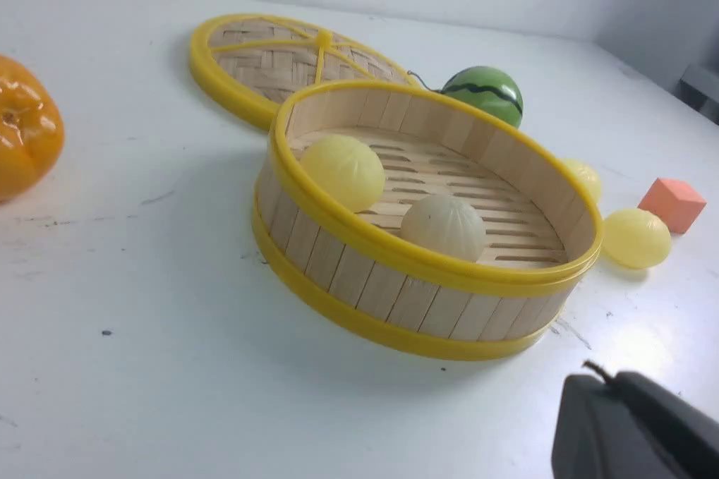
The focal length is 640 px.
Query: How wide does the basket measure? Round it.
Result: 20 cm
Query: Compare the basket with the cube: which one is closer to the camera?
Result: the basket
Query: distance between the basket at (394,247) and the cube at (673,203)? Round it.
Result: 36 cm
